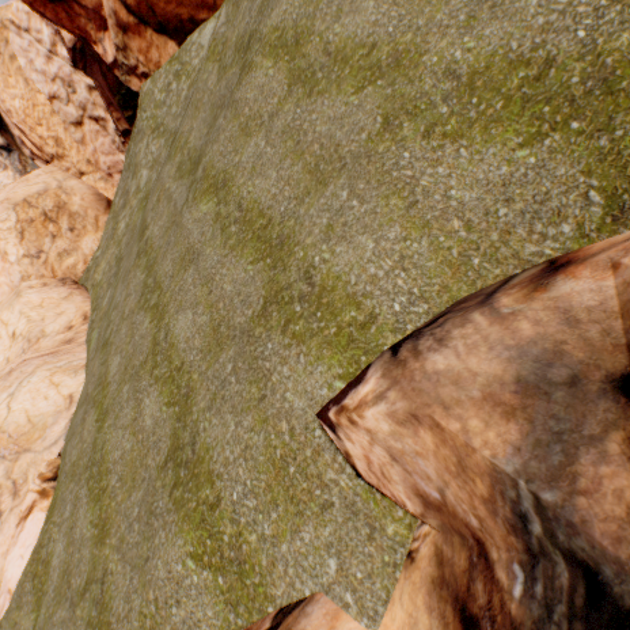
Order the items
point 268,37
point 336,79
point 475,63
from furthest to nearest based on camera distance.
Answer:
1. point 268,37
2. point 336,79
3. point 475,63

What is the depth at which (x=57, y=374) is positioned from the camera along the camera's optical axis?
16343mm

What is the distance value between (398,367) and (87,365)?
16.0 meters

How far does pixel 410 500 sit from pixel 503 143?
3724 millimetres

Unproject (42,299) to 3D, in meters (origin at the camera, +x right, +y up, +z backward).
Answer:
(-15.09, 0.88, -22.53)

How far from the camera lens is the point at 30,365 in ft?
57.0

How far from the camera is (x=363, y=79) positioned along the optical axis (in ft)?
22.2

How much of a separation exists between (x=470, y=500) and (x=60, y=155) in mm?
73387

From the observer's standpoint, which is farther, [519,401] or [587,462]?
[519,401]

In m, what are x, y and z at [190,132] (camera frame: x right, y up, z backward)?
(-4.09, 5.98, -13.75)

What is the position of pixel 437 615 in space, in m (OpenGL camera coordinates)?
(0.96, -2.42, -3.66)

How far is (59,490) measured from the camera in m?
10.9

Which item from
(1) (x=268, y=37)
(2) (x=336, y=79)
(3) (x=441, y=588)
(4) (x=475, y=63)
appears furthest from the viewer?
(1) (x=268, y=37)

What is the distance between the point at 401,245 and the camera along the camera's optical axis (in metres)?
5.21

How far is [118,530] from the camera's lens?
24.1 feet

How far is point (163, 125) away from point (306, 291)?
67.9 ft

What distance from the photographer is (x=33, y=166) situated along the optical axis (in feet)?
240

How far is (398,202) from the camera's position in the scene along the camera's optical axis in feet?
17.8

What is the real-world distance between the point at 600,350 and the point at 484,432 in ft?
2.97

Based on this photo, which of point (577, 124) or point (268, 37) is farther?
point (268, 37)

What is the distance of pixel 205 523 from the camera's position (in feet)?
18.0

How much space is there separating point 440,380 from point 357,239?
2.65 metres

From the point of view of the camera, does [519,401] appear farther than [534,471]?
Yes
